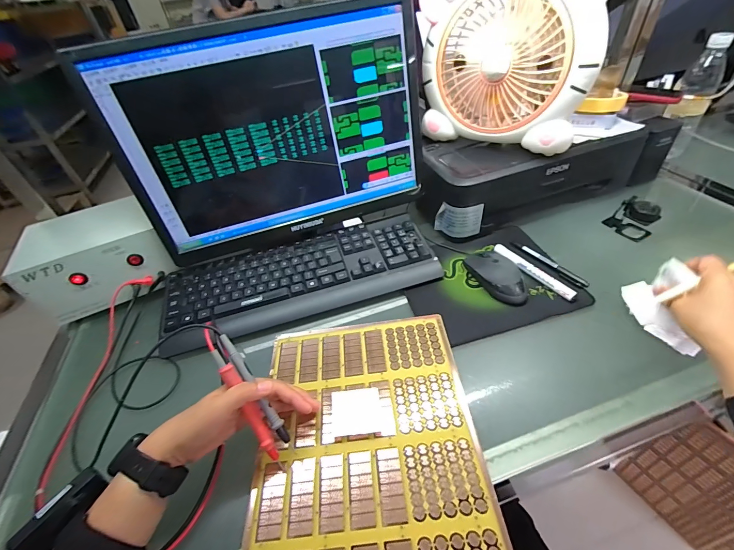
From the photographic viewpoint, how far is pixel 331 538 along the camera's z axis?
1.015 feet

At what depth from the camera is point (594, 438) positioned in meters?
0.359

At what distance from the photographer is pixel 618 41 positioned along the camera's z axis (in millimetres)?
699

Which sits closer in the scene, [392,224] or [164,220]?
[164,220]

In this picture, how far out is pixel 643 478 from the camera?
0.893 m

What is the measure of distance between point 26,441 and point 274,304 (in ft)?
1.084

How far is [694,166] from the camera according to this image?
1.101 metres

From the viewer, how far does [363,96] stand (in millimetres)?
498

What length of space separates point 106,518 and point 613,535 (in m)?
1.232

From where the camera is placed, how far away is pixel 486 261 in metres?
0.515

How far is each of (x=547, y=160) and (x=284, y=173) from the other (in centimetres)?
73.1

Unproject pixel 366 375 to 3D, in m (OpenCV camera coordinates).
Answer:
(0.000, 0.128, 0.428)

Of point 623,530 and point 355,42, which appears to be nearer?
point 355,42

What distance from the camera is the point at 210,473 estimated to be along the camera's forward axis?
1.165 ft

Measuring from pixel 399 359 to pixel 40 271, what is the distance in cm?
49.8

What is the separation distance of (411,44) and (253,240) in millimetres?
384

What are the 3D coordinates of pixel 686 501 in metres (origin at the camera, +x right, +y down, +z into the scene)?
(0.764, 0.541, 0.801)

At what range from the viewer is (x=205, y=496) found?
0.344 m

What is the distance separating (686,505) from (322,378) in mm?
993

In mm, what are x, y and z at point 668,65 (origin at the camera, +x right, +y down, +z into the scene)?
(1133, -785, 1259)

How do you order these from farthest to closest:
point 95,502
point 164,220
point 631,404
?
point 164,220
point 631,404
point 95,502

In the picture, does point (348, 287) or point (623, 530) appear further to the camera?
point (623, 530)

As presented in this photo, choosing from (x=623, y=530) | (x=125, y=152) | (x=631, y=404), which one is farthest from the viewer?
(x=623, y=530)
